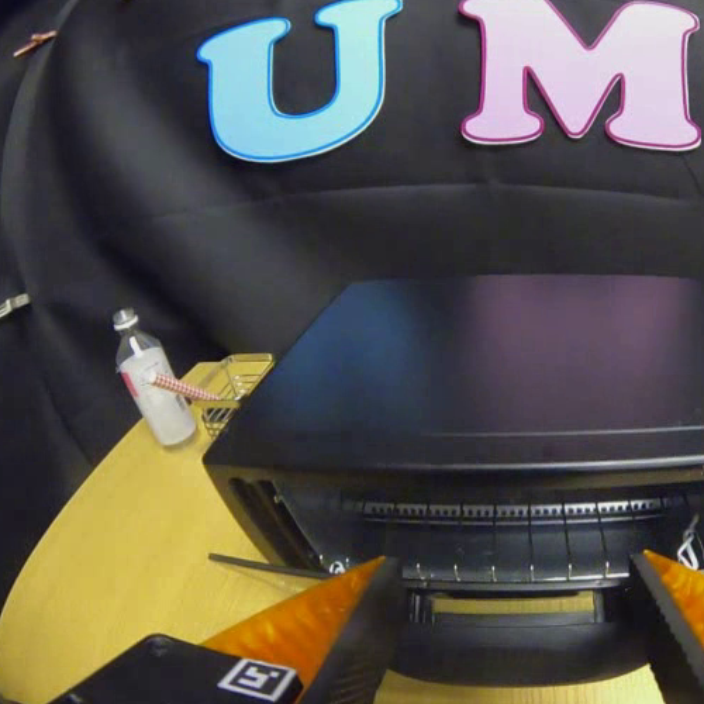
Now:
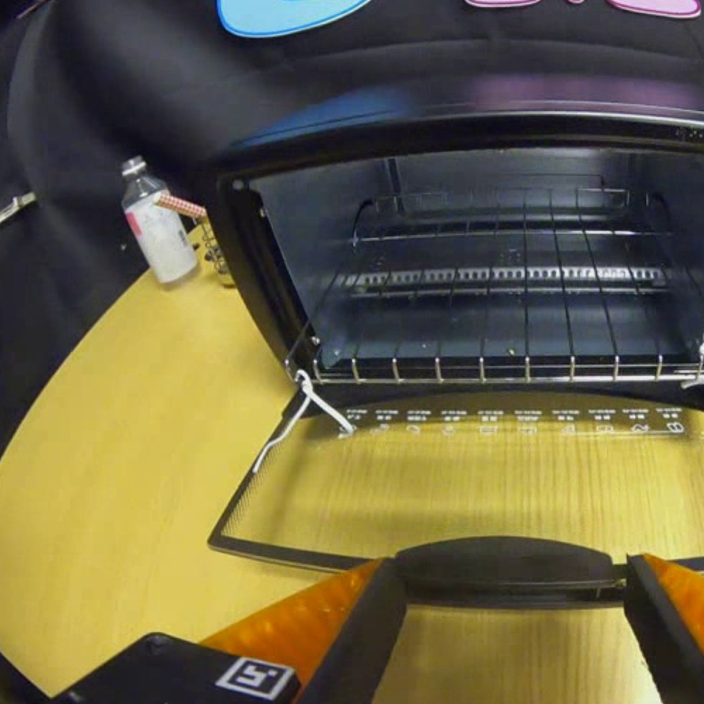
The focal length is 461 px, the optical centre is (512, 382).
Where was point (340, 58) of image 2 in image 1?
[335, 197]
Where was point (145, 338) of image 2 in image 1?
[149, 507]
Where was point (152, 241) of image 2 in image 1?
[149, 403]
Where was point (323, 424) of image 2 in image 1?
hidden
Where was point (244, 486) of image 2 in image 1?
hidden
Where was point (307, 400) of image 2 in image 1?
hidden
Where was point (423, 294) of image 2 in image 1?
[430, 517]
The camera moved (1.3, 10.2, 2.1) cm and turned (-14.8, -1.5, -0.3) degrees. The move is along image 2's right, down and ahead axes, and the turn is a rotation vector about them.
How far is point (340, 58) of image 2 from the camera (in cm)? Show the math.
Match in image 1: (335, 197)
Lens distortion: too large to triangulate
Depth ≈ 49.1 cm
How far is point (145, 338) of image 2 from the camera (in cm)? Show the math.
Match in image 1: (149, 507)
Lens distortion: too large to triangulate
Depth ≈ 36.1 cm
